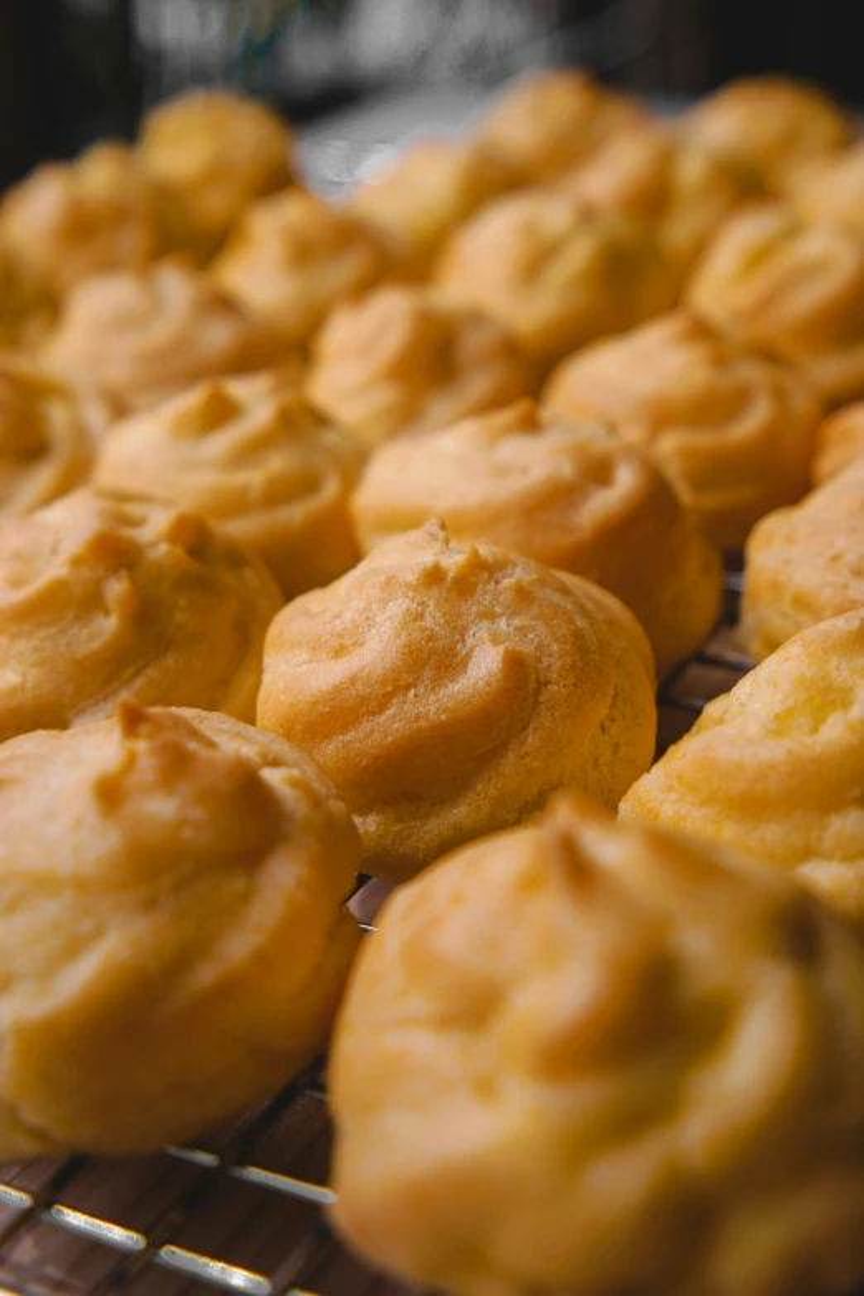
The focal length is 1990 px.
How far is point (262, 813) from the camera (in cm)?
24.7
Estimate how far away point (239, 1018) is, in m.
0.24
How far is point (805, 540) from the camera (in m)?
0.31
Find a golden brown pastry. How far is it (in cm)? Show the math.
Pixel: (457, 692)
Endpoints: (262, 692), (652, 692)
Span in the image = 652 − 262 = 390 px
True span ≈ 5.4 cm
Distance from the camera = focal length × true span ÷ span in the image = 1990 × 5.4 ÷ 390 = 27.6 cm
